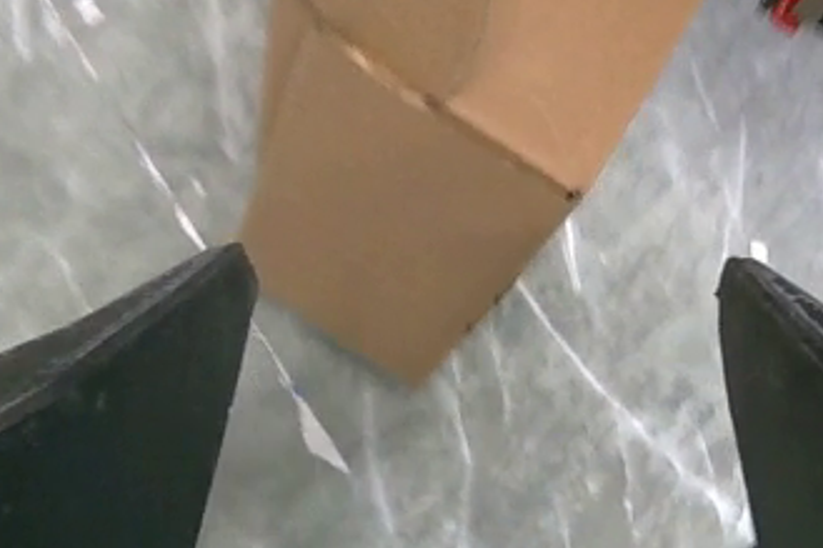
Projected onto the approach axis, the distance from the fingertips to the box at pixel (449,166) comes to 44 millimeters.
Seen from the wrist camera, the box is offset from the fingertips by 9 millimeters left.
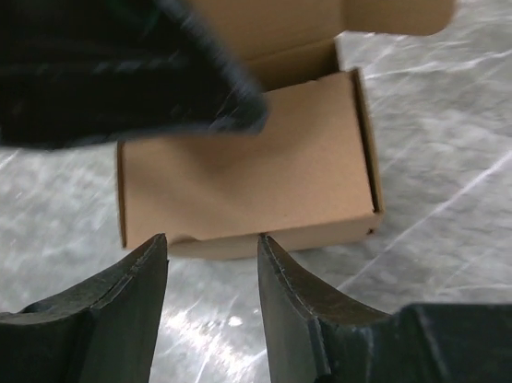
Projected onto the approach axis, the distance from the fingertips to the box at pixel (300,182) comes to 17 millimeters.
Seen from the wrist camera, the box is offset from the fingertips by 36 millimeters right.
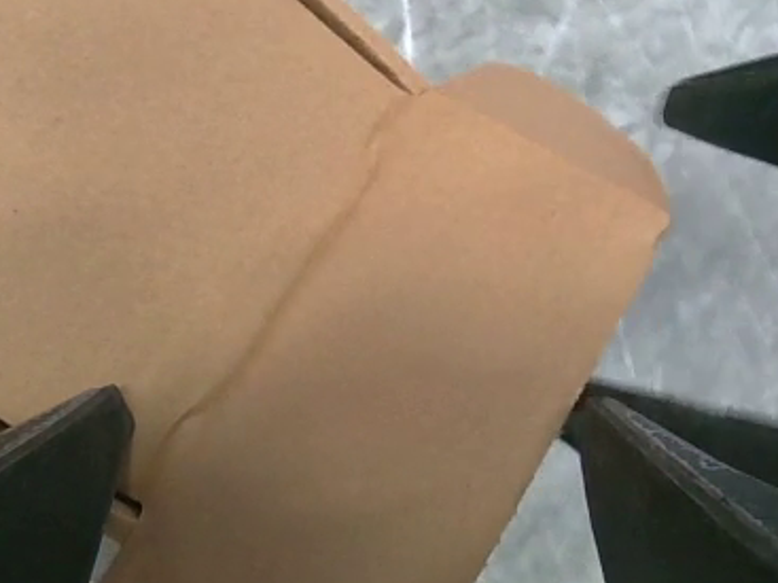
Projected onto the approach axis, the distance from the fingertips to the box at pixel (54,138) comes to 41 millimeters.
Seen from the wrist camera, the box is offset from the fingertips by 55 millimeters left.
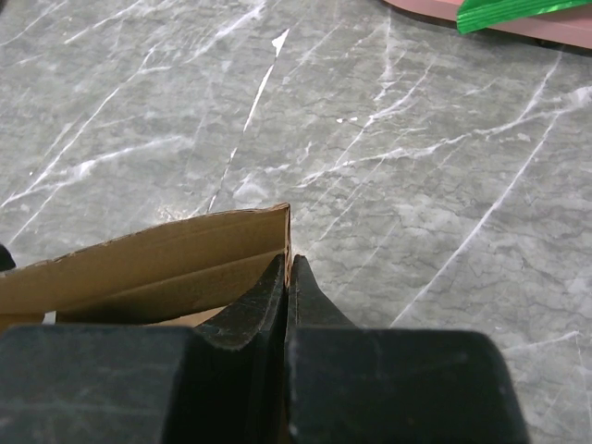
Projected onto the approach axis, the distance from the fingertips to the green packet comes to 179 millimeters.
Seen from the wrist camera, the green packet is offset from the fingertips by 120 millimeters right.
